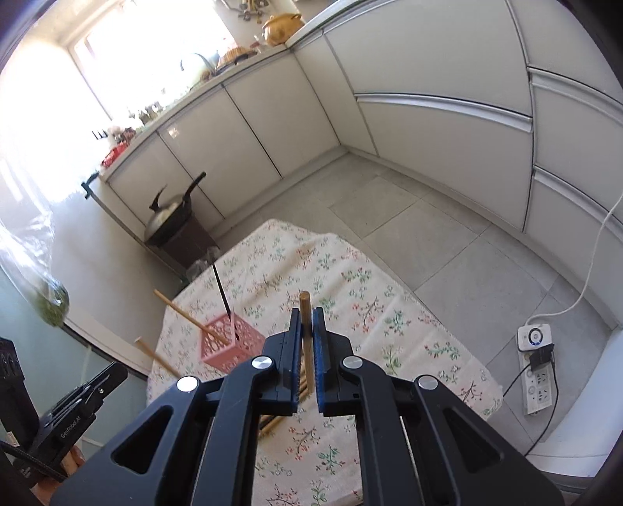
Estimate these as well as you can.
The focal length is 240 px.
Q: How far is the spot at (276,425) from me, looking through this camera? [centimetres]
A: The spot at (276,425) sits about 29.8 centimetres away.
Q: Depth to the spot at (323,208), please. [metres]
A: Approximately 1.109 metres.
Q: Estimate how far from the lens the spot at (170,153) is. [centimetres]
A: Looks like 101.5 centimetres.
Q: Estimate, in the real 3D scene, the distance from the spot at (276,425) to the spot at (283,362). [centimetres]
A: I get 30.9 centimetres.
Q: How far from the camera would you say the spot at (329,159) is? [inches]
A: Roughly 54.3 inches.
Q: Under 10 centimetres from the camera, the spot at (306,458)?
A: No.
